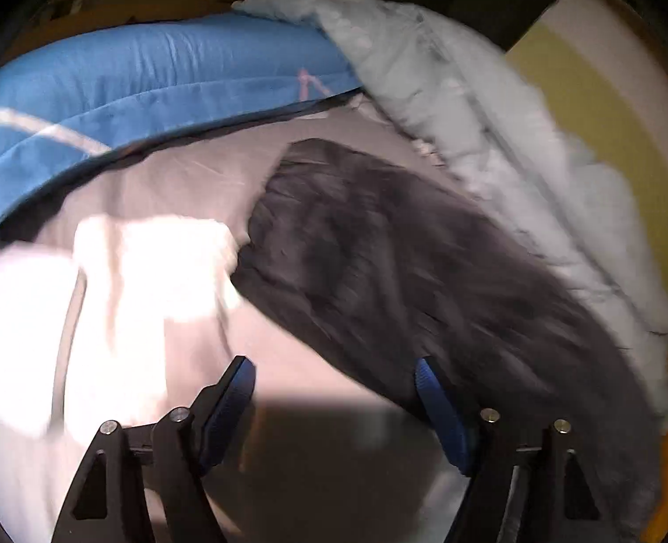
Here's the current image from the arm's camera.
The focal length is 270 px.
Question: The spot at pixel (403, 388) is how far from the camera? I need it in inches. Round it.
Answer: The spot at pixel (403, 388) sits about 5 inches away.

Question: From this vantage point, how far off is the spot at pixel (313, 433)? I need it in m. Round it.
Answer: Close to 0.11 metres.

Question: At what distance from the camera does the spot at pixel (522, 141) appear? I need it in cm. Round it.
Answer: It's about 32 centimetres away.

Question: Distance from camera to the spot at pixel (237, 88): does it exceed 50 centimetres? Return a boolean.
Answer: False

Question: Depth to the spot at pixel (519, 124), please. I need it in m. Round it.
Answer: Depth: 0.31 metres.

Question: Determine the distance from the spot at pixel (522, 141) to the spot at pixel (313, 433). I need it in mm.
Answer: It comes to 465 millimetres.

